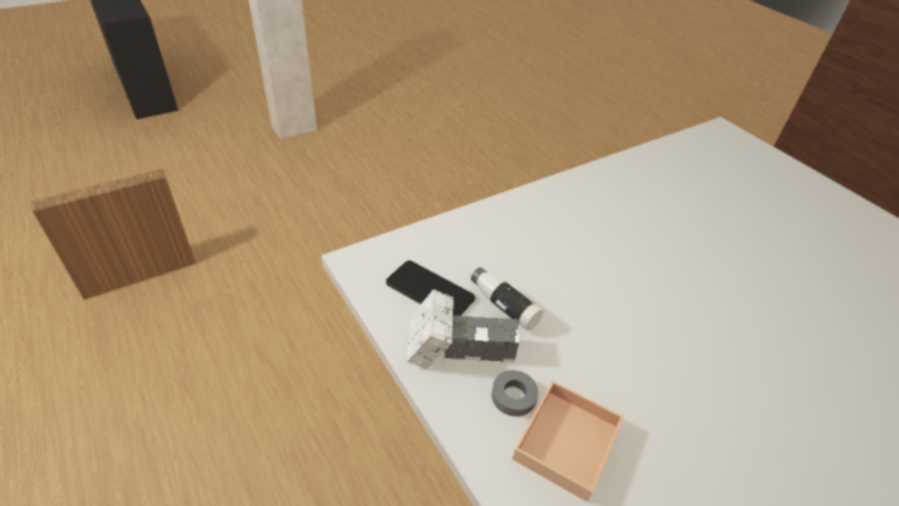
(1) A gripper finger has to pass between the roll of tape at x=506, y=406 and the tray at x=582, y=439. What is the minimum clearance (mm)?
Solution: 7 mm
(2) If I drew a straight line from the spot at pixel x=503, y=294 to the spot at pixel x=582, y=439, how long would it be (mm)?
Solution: 253 mm
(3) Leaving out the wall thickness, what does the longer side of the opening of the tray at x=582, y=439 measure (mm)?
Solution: 118 mm
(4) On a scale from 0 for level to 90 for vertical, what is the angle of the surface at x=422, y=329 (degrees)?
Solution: 63°
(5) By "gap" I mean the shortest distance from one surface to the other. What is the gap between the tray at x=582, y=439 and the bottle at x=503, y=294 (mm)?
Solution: 106 mm
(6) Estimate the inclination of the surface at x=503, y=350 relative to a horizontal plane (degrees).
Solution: 90°
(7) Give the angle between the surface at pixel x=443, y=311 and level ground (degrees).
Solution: 27°
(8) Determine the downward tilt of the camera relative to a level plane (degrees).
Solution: 43°
